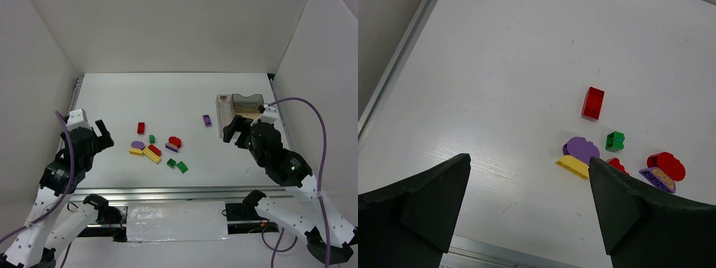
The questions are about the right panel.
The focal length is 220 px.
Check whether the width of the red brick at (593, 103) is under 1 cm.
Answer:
No.
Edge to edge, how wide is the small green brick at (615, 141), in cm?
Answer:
3.4
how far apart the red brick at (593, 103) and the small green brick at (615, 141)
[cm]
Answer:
8.7
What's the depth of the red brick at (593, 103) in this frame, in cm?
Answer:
43.1
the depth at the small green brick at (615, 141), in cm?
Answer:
40.5
